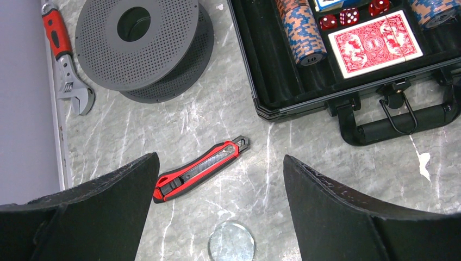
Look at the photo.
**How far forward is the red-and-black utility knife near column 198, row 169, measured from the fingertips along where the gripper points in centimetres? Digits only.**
8.6

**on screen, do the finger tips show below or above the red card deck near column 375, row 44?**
Below.

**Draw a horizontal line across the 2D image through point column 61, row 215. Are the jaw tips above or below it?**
Above.

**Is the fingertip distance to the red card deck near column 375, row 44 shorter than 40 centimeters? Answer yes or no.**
Yes.

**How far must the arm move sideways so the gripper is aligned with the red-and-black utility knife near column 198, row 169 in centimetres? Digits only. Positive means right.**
-3.8

